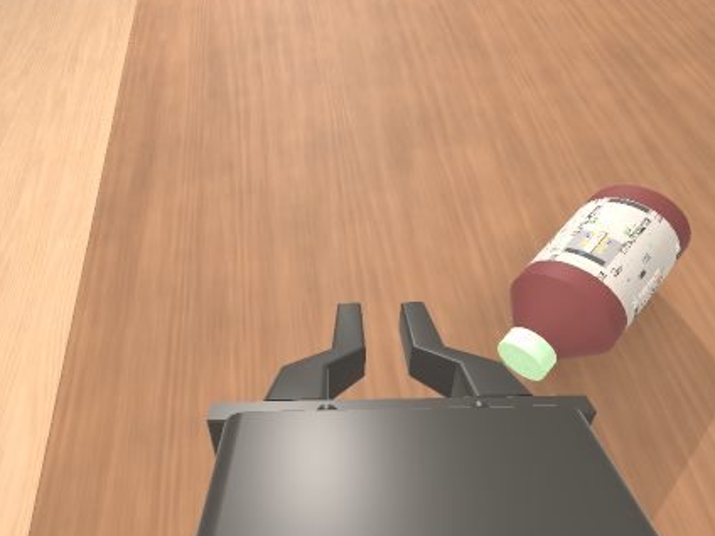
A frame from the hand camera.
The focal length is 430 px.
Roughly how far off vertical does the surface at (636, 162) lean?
90 degrees
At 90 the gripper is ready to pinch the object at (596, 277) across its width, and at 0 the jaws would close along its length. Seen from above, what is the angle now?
43 degrees
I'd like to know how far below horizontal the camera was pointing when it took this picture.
59 degrees
